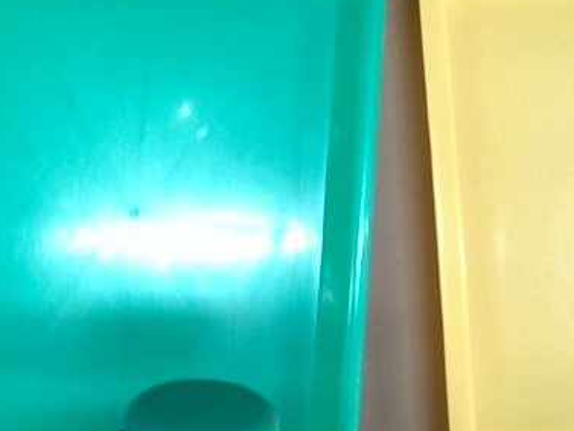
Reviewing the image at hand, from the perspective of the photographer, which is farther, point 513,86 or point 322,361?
point 513,86

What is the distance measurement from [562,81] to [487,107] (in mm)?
52

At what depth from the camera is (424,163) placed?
352mm

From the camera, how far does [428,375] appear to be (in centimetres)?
34.0

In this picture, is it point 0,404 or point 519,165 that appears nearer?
point 0,404

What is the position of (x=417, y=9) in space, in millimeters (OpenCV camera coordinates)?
(76, -120, 359)

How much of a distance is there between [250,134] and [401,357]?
0.500ft

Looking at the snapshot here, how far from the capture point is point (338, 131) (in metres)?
0.34

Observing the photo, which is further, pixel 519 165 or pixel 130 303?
pixel 519 165

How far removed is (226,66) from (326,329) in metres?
0.16

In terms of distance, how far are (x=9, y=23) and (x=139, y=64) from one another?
0.238ft

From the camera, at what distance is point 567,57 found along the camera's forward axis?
1.234 ft

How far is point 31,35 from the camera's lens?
316mm

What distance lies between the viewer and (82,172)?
0.31 m

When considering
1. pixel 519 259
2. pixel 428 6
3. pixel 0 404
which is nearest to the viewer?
pixel 0 404

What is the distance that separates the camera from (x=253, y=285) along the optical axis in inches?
12.83

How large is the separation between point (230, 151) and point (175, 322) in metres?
0.10

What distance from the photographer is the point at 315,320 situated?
0.33m

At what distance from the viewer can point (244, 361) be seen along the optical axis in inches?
12.60

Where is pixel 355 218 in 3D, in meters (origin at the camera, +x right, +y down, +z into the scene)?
(0.036, 0.002, 0.322)

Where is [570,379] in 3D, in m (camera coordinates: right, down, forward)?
(0.168, 0.098, 0.356)

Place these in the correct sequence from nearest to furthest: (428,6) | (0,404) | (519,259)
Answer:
(0,404)
(428,6)
(519,259)

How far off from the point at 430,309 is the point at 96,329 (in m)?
0.19
